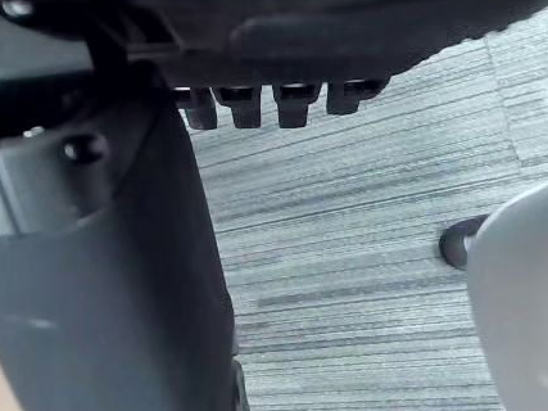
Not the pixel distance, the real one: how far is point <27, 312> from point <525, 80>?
610 millimetres
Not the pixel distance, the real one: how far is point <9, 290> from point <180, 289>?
26 millimetres
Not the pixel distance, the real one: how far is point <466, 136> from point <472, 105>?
43 millimetres
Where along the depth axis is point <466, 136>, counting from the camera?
533 millimetres
